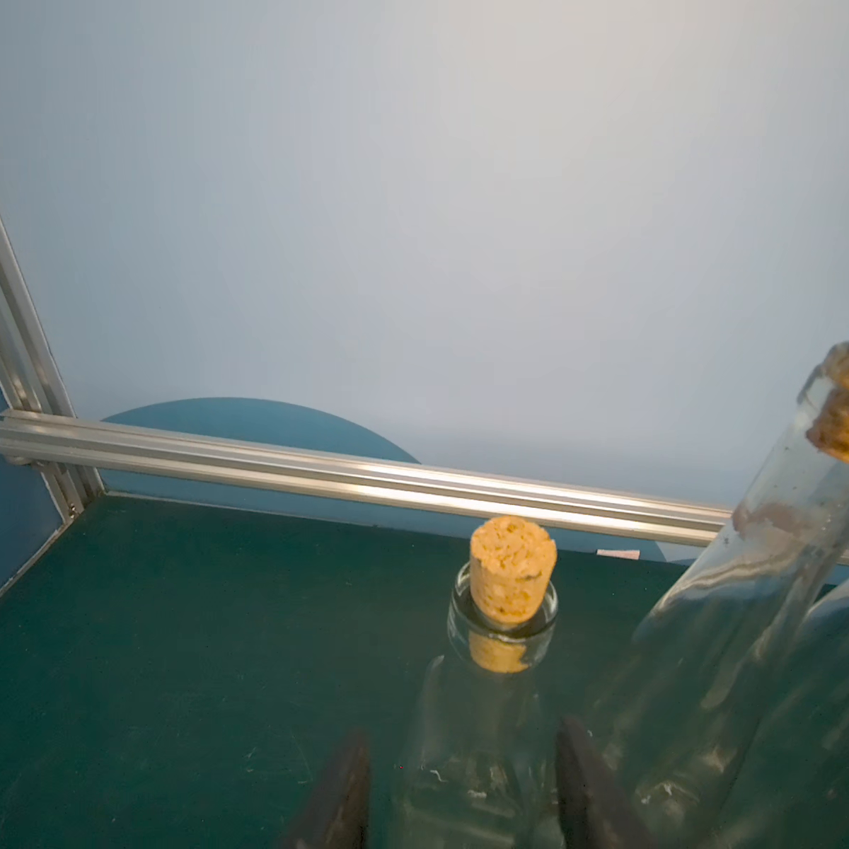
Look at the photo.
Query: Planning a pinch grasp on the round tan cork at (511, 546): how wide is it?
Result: ~20 mm.
